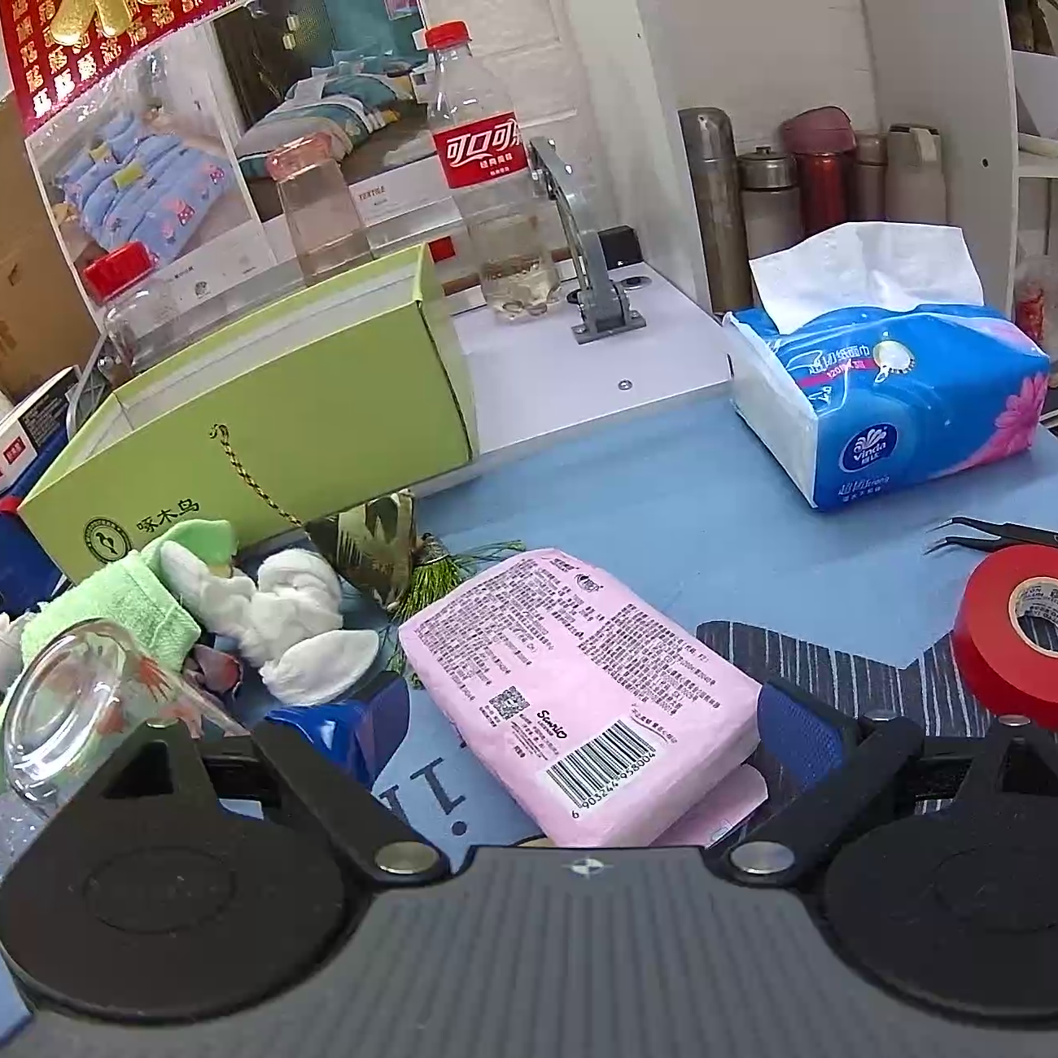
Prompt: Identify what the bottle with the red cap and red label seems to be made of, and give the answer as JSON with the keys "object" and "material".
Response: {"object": "bottle with red cap and red label", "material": "clear plastic"}

Prompt: Work out whether the green box @ (269, 440) or the pink packet @ (579, 701) is the more distant one.
Response: The green box

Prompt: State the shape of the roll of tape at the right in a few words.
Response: A round ring with a central hole.

Prompt: Using depth, how far is the pink packet @ (579, 701) from the green box @ (269, 440)?
Response: 21 centimeters

Prompt: Looking at the pink packet @ (579, 701), how wide is it?
Response: 7 centimeters

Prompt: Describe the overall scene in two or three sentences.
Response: A cluttered blue work surface holds tissue packs, an open green box, a roll of red tape, tweezers and some small soft items. Behind it are plastic bottles, a row of metallic flasks and pictures of bedding. The dark gripper fills the bottom of the view.

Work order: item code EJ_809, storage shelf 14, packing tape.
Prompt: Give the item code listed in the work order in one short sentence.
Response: The item code is EJ_809.

